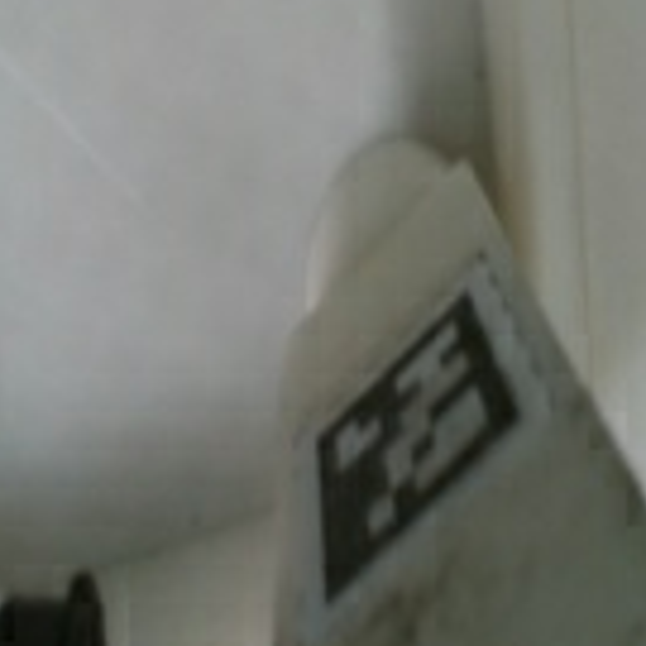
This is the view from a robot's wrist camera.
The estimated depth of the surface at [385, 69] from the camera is 0.12 m.
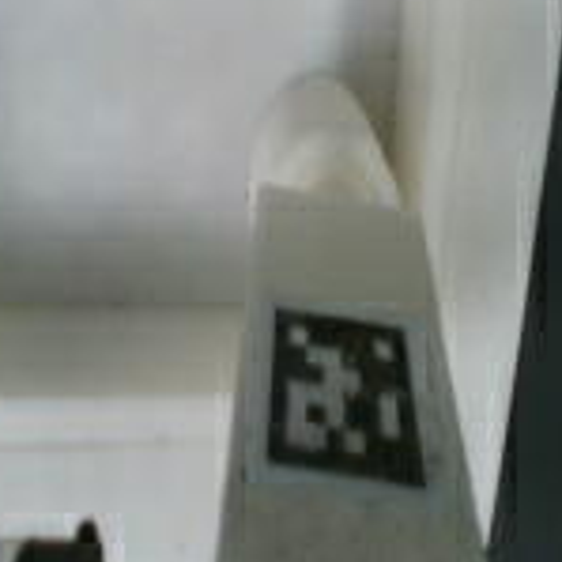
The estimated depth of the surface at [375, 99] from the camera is 0.14 m.
